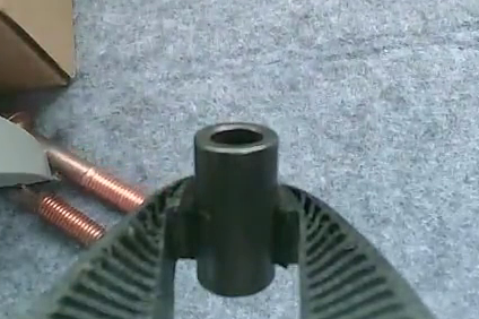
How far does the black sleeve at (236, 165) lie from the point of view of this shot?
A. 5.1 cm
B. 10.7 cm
B
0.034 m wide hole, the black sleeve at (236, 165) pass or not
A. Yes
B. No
A
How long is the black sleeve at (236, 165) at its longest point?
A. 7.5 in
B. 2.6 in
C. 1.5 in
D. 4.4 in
C
